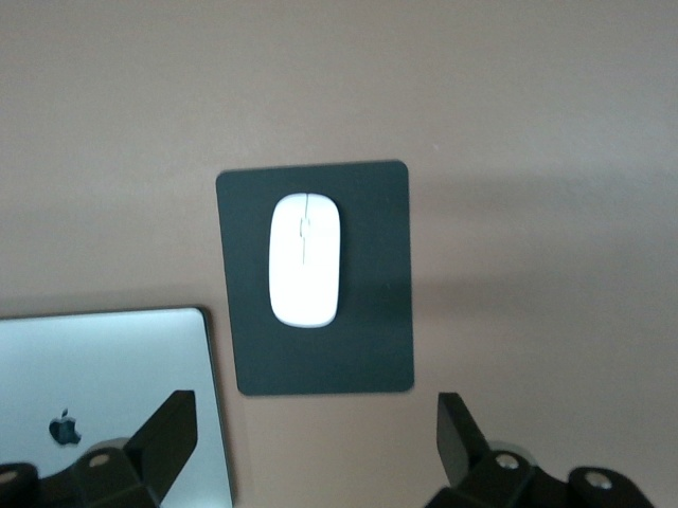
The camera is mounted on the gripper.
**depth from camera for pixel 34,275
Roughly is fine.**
Looks like 0.37 m.

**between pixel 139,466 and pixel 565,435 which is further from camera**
Probably pixel 565,435.

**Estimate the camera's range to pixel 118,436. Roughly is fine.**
It's 0.39 m away.

